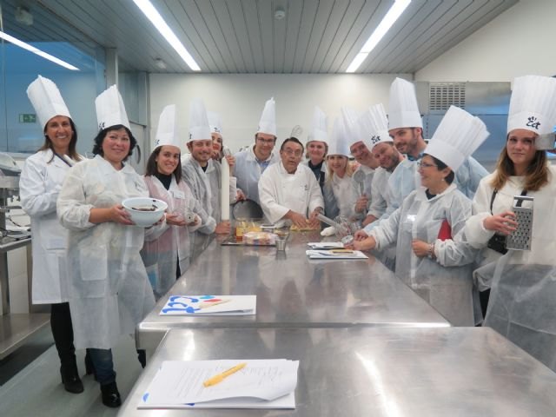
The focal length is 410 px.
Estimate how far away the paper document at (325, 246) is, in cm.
209.6
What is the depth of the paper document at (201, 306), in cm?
113.3
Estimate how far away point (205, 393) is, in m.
0.704
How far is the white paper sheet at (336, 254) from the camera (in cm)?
186.0
